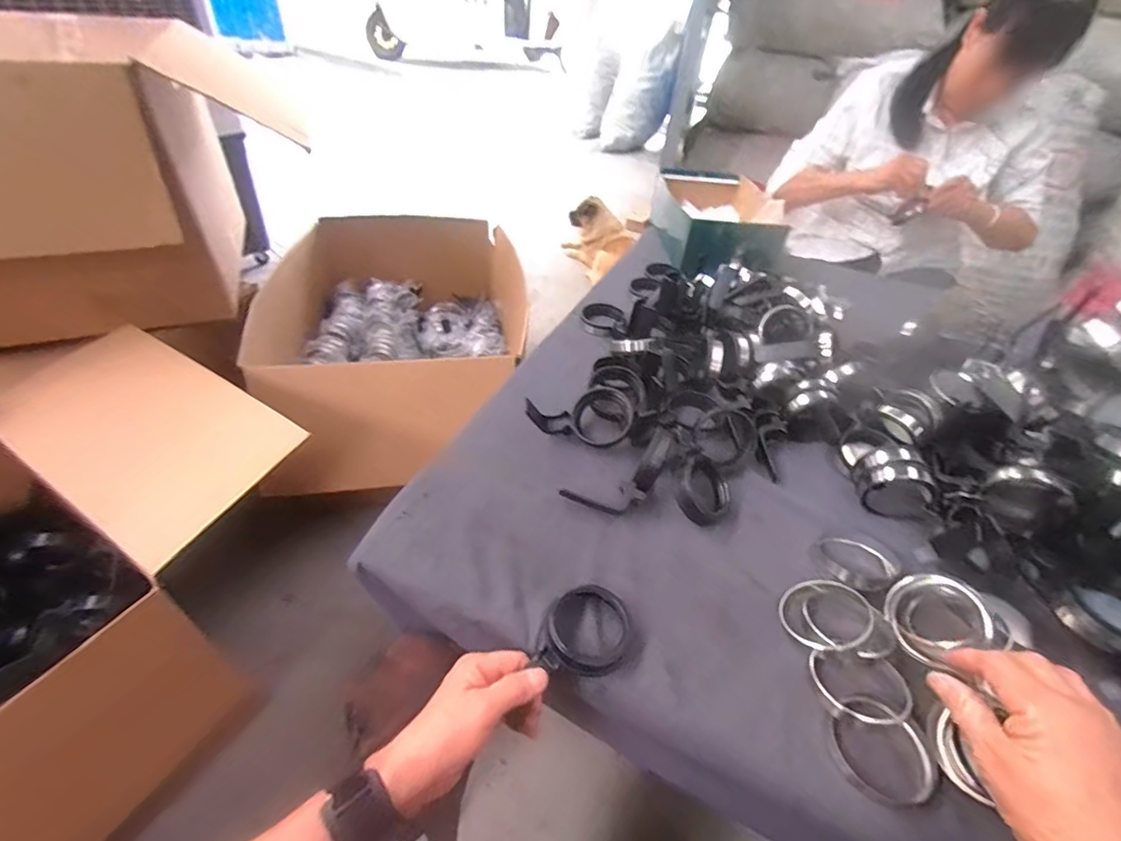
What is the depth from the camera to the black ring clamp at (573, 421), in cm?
60.8
